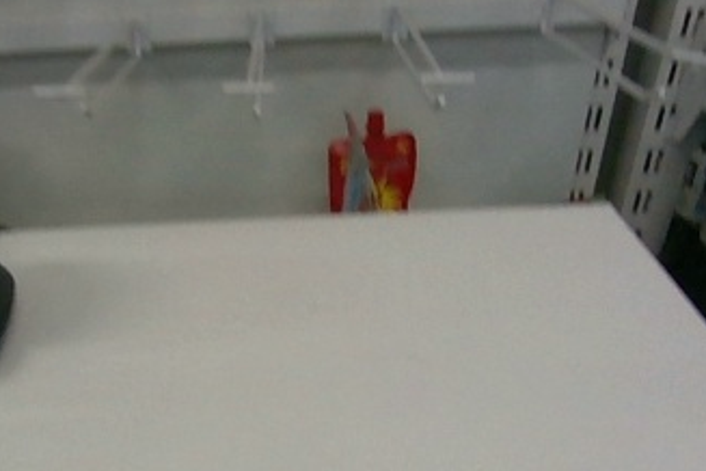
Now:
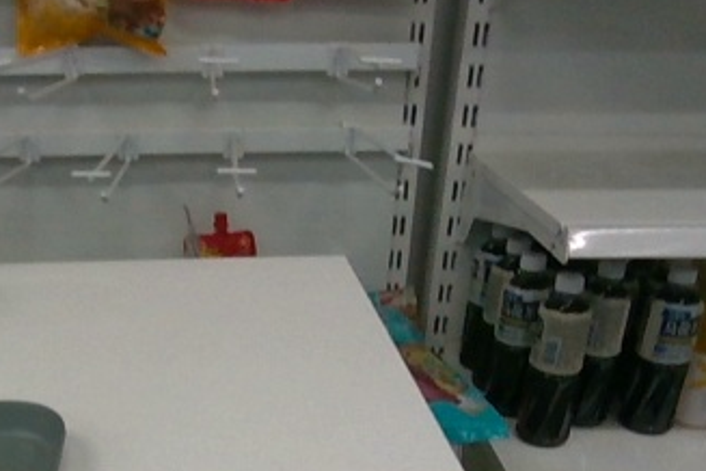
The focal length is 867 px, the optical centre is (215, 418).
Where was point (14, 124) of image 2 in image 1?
[118, 4]
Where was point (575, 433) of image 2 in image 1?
out of view
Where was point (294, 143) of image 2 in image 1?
[473, 17]
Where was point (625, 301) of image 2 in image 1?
out of view
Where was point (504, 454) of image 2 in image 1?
out of view
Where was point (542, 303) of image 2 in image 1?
out of view
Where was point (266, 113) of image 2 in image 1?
out of view
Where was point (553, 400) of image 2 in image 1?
out of view
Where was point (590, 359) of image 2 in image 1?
out of view
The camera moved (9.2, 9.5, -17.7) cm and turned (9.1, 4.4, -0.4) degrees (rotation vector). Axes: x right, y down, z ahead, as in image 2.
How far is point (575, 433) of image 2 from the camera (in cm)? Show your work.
In image 1: out of view, so can't triangulate
Estimated depth ≈ 107.3 cm
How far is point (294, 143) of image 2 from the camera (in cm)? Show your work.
In image 1: (473, 17)
Lens distortion: small
Corrected for the turn = (473, 17) rotated by (-9.1, -4.4, 0.4) degrees = (392, 181)
Parallax in x = 392 - 294 = 98 px
Pixels from centre = 392 - 215 = 177 px
Depth = (focal length × move right - pixels from centre × move ahead) / parallax = (867 × 9.2 - 177 × (-17.7)) / 98 = (7976.4 - (-3132.9)) / 98 = 11109.3 / 98 = 113.4 cm
